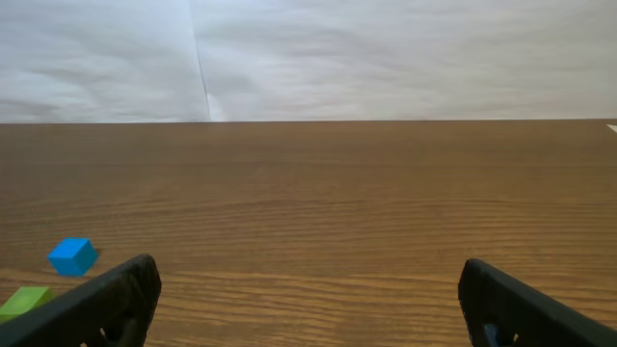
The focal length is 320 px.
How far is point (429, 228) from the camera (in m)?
0.364
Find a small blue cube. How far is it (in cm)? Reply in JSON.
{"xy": [73, 255], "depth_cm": 30.9}
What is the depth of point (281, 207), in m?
0.405
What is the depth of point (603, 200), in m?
0.397
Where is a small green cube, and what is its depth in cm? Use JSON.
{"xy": [31, 297], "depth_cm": 26.5}
